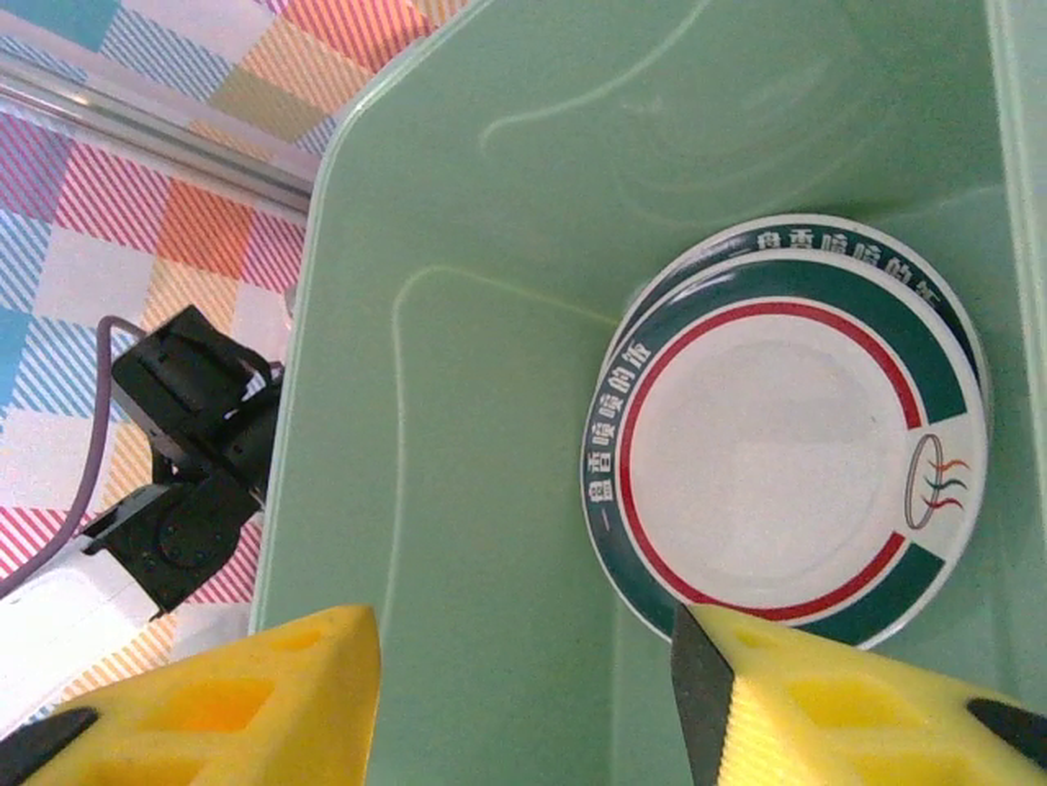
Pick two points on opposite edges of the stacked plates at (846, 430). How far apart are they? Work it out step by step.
True size ≈ 17.5 cm
Edge pixels: (588, 418), (988, 438)
Size in pixels = √((988 - 588)² + (438 - 418)²) = 400 px
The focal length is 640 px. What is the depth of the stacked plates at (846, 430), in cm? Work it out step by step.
Distance = focal length × true size / size in pixels = 640 × 17.5 / 400 = 28.0 cm
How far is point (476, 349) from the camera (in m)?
0.310
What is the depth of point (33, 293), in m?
0.587
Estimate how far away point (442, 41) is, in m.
0.220
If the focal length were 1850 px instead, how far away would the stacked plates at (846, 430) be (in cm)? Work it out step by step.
Distance = focal length × true size / size in pixels = 1850 × 17.5 / 400 = 80.9 cm
